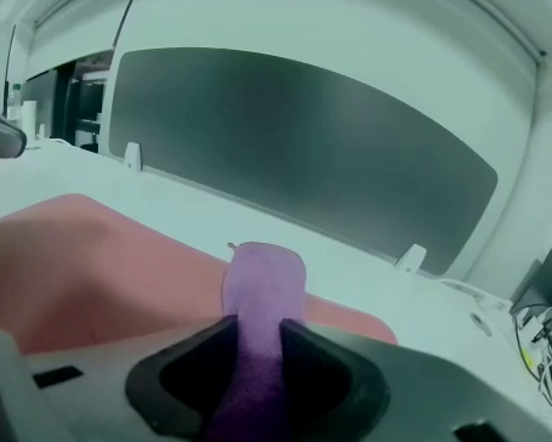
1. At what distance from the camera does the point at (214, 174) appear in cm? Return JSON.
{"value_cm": 30.3}
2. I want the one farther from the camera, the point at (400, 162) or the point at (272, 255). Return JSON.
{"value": "point at (400, 162)"}
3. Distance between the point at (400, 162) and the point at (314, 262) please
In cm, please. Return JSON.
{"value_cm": 20.3}
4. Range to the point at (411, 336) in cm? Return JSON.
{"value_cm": 15.8}
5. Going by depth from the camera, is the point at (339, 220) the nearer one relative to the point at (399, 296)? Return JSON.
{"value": false}
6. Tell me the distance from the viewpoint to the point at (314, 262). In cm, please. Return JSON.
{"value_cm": 23.5}
